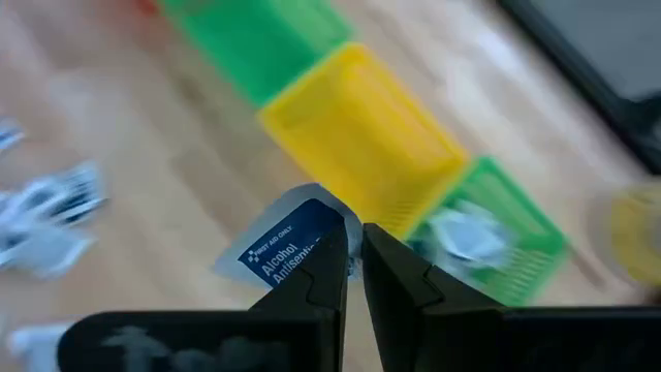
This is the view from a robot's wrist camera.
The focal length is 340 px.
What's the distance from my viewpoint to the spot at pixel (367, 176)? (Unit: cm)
Roughly 33.3 centimeters.
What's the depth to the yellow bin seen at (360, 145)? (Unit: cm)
Roughly 33.8 centimeters.
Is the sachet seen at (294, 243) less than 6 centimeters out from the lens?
No.
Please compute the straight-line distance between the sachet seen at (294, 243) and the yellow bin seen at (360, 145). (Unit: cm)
Roughly 24.8 centimeters.
